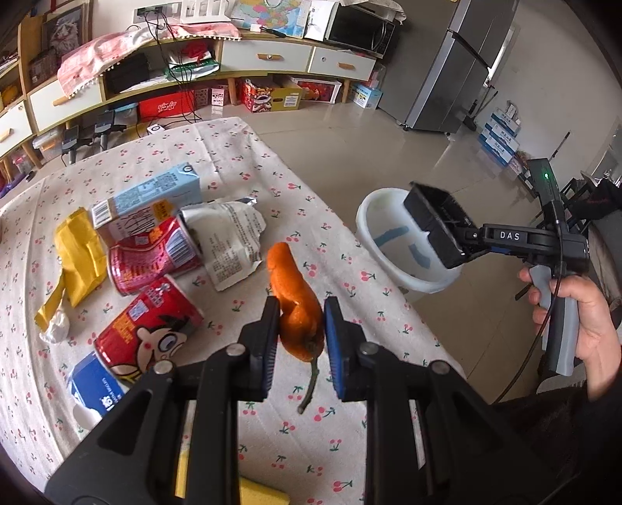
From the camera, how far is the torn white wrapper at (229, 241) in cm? 21.7 cm
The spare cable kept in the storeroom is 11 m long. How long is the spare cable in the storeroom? 11 m long
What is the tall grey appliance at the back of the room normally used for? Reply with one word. Refrigeration
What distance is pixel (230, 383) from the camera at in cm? 5.9 cm
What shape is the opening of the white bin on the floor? The bin's opening is round.
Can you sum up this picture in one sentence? A black gripper holds a wrinkled orange pepper-like item with a stem over a table with a cherry-print cloth, where cans, cartons and wrappers lie, while a person's hand at the right holds another handheld device.
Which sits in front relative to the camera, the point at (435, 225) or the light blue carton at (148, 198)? the light blue carton
